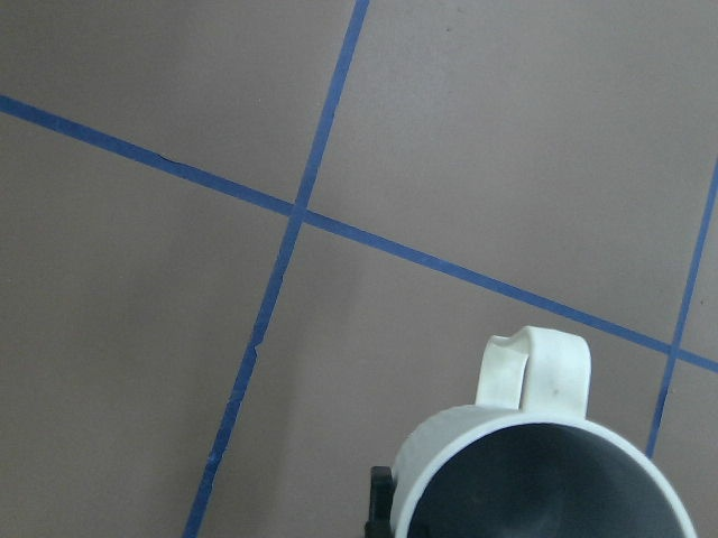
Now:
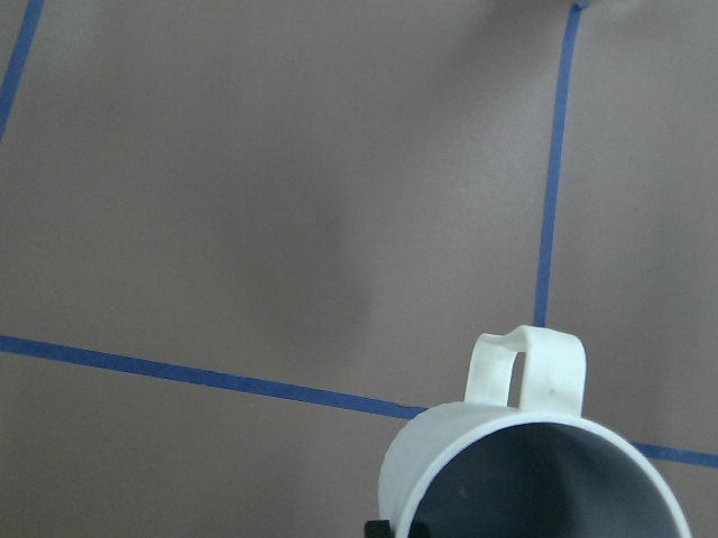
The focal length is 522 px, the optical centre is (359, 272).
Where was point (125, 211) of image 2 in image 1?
out of view
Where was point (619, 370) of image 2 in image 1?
[397, 173]
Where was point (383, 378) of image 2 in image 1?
[147, 123]
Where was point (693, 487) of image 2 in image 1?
[445, 293]
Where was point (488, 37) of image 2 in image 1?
out of view
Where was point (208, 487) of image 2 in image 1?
out of view
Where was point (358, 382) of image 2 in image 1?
[118, 121]
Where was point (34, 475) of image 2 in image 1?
out of view
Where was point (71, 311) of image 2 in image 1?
out of view
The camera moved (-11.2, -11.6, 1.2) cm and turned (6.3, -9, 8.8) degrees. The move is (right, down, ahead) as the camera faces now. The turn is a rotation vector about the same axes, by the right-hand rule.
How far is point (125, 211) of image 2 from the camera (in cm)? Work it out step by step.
Match in image 1: out of view, so can't triangulate
Estimated depth ~ 35.3 cm
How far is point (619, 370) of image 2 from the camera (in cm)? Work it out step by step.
Match in image 1: (397, 173)
Lens distortion: small
With the camera's turn undone = (397, 173) rotated by (-6.3, 9, -8.8) degrees = (468, 219)
Parallax in x = 468 - 619 = -151 px
Pixels from centre = 468 - 359 = 109 px
Depth = (focal length * move right - pixels from centre * move ahead) / parallax = (522 * (-11.2) - 109 * 1.2) / (-151) = (-5846.4 - 130.8) / (-151) = -5977.2 / (-151) = 39.6 cm
